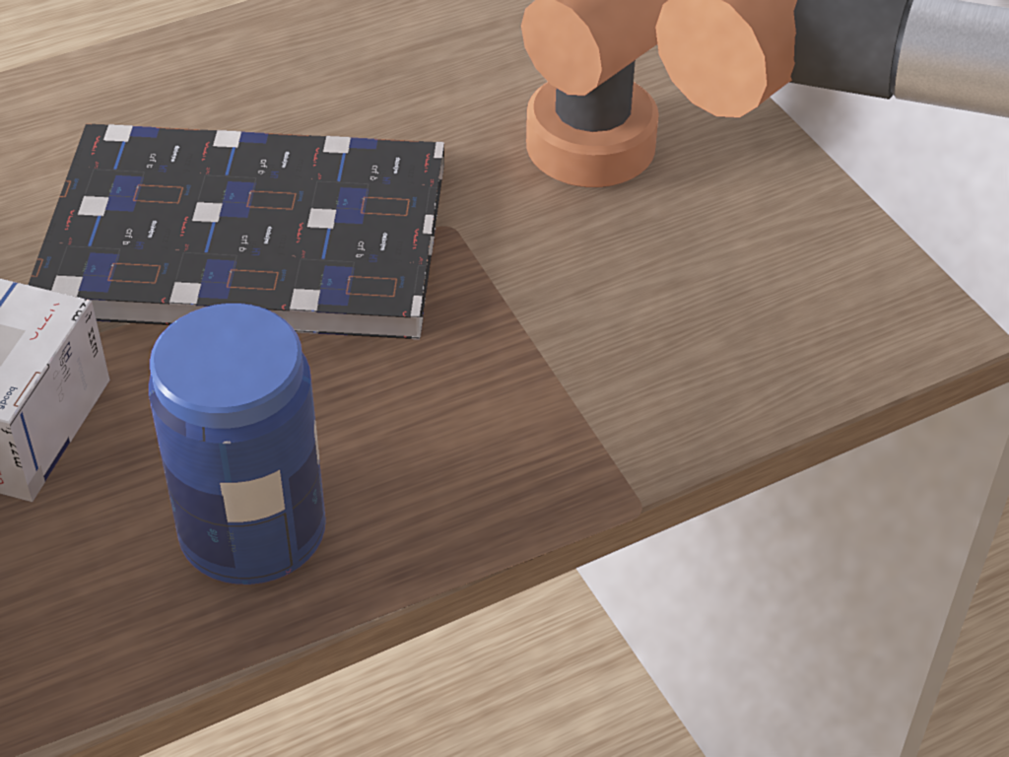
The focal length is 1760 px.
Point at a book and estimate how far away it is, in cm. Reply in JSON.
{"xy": [246, 228], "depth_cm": 109.6}
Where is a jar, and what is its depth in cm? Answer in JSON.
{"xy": [238, 442], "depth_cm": 84.5}
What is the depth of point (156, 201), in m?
1.112
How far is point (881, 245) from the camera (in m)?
1.120
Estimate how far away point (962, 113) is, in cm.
103.4
